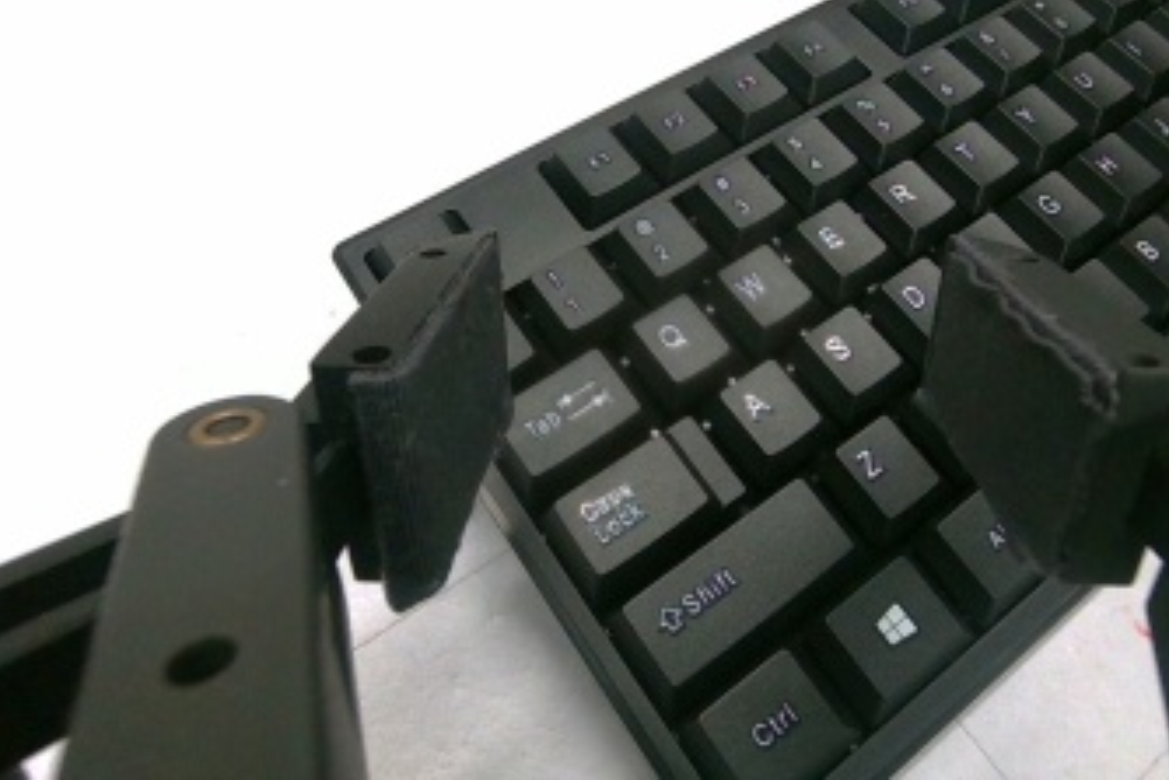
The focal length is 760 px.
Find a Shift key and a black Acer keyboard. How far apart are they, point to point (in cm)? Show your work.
Shift key: at (698, 624), depth ≈ 11.3 cm
Black Acer keyboard: at (785, 578), depth ≈ 11.6 cm
Gap across the image ≈ 1.5 cm
Depth gap = 11.6 - 11.3 = 0.3 cm
Total distance = sqrt(gap across the image^2 + depth gap^2) = sqrt(1.5^2 + 0.3^2) = 1.5 cm
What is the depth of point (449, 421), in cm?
8.4
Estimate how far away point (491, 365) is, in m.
0.099
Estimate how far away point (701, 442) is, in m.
0.127
